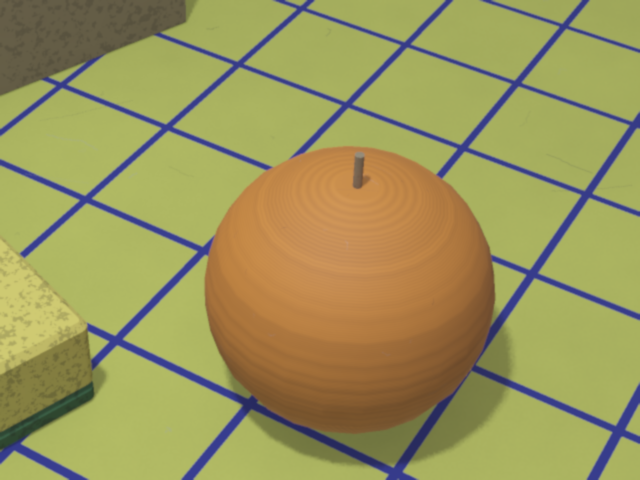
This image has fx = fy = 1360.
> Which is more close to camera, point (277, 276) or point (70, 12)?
point (277, 276)
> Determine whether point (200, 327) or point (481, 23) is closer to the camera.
point (200, 327)
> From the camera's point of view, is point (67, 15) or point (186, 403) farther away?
point (67, 15)
